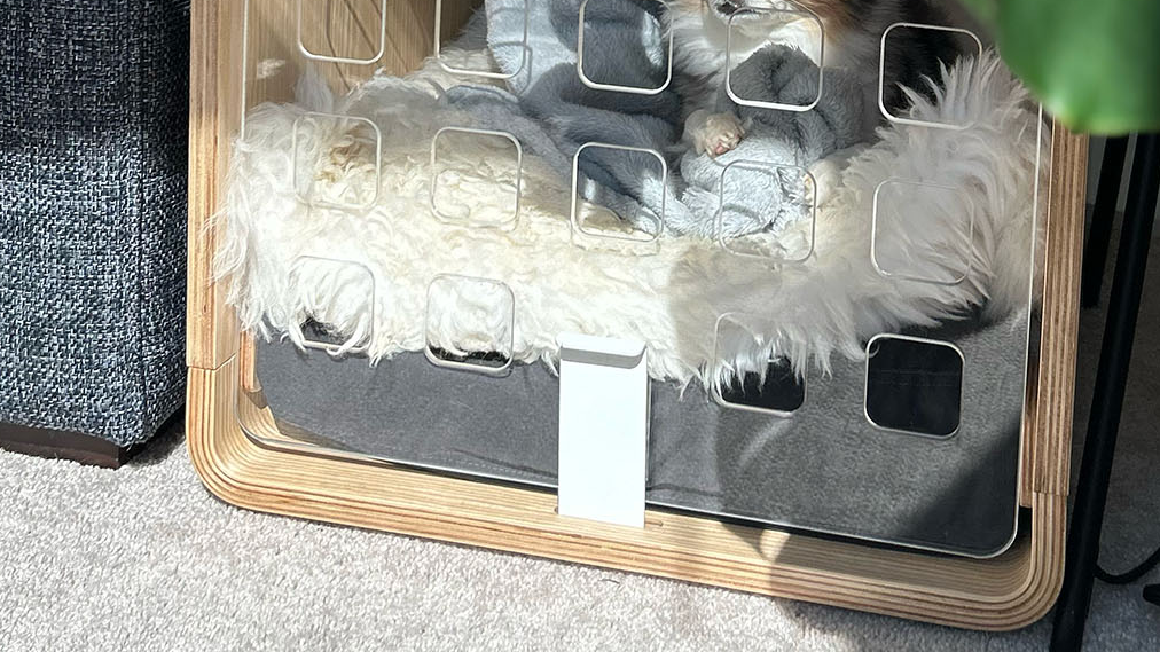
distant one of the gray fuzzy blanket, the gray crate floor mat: gray fuzzy blanket
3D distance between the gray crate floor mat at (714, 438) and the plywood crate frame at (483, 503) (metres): 0.138
